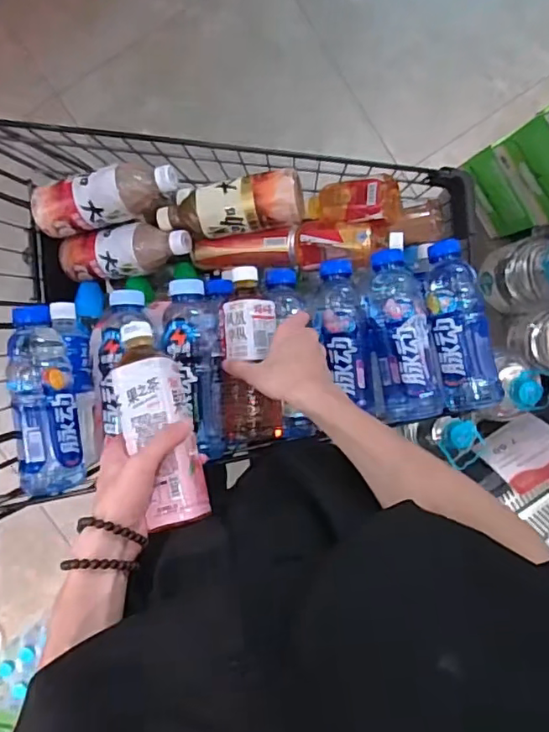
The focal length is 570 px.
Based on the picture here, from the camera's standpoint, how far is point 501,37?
5.052ft

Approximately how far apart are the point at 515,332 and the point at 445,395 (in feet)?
2.70

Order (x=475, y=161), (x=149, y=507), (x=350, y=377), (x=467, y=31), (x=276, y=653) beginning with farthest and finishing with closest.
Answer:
(x=467, y=31), (x=475, y=161), (x=350, y=377), (x=149, y=507), (x=276, y=653)

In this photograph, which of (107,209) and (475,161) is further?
(475,161)

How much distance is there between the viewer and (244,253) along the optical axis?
767 millimetres

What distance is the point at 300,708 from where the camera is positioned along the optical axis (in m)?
0.27

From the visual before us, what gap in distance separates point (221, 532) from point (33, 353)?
31.3 centimetres

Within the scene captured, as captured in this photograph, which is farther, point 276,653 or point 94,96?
point 94,96

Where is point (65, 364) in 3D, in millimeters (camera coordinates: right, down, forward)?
(-239, -1, 647)

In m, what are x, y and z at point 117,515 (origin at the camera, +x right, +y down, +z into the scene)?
(-0.133, 0.127, 0.482)

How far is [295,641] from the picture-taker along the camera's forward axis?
312mm

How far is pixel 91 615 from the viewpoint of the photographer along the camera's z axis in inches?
17.40

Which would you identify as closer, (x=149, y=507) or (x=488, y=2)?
(x=149, y=507)

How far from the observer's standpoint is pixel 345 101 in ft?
4.98

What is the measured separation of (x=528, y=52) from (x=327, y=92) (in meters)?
0.57

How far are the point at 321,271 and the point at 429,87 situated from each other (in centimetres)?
111.5

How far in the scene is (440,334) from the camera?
704 millimetres

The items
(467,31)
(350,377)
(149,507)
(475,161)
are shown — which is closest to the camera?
(149,507)

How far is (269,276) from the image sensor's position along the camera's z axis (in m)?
0.75

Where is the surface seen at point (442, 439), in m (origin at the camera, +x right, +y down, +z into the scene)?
(0.358, 0.156, 1.206)

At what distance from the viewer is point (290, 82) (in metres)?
1.49

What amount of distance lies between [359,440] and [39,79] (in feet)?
4.27

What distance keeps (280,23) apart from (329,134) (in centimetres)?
29.8
